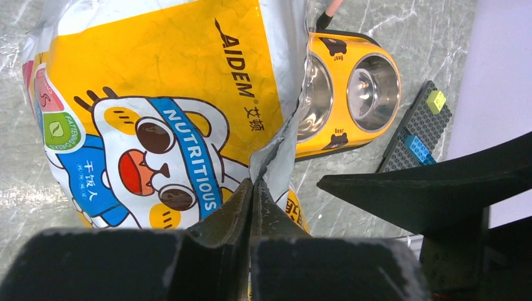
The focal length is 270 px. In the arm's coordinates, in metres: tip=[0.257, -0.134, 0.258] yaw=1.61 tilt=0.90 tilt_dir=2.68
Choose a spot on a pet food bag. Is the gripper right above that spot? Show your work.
Pet food bag: pixel (169, 94)
Spot straight below the gripper: (233, 175)
Gap right in the image ≈ -0.037 m
Gap up in the image ≈ 0.048 m
Image right, in the arm's axes = (cos(yaw), sin(yaw)) = (cos(1.61), sin(1.61)) = (-0.039, 0.999)
Image up, in the arm's axes = (-sin(yaw), cos(yaw)) = (-0.999, -0.039)
Move = gap right × image right + gap up × image up = -0.037 × (-0.039, 0.999) + 0.048 × (-0.999, -0.039) = (-0.047, -0.039) m
Target = tip + move = (0.257, -0.134) + (-0.047, -0.039) = (0.210, -0.173) m
Distance to move = √((-0.047)² + (-0.039)²) = 0.061 m
Lined up (within 0.02 m)? 0.061 ≥ 0.02, so no
